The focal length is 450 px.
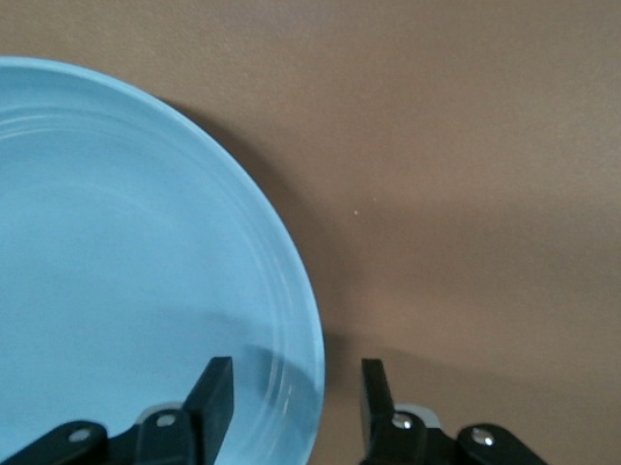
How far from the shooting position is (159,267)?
167 mm

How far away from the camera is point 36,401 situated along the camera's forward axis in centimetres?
18.3

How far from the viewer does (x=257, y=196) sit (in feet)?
0.456

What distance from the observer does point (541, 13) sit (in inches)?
5.51

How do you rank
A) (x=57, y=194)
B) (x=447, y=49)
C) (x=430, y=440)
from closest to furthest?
(x=430, y=440)
(x=447, y=49)
(x=57, y=194)

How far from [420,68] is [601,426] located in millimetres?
147

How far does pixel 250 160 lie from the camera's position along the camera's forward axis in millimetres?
161

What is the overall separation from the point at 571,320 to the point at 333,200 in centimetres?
9.6

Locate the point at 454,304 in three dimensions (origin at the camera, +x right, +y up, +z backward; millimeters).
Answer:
(52, -26, -162)

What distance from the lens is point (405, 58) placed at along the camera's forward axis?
148 millimetres

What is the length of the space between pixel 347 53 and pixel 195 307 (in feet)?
0.345

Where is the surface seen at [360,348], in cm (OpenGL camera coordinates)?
(1.9, -4.4, -16.9)

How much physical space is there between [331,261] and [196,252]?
4.9 cm

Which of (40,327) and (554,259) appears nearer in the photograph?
(554,259)

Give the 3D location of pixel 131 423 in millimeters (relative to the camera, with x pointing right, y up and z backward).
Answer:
(-70, -75, -180)

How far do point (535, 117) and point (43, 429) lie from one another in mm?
221

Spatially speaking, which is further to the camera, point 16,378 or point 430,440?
point 16,378

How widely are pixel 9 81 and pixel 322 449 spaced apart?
174 millimetres

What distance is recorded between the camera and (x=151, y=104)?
0.138m

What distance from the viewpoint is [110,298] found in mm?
172

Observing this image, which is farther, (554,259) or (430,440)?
(554,259)

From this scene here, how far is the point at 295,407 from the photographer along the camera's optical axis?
160 millimetres

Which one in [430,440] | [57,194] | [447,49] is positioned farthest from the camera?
[57,194]
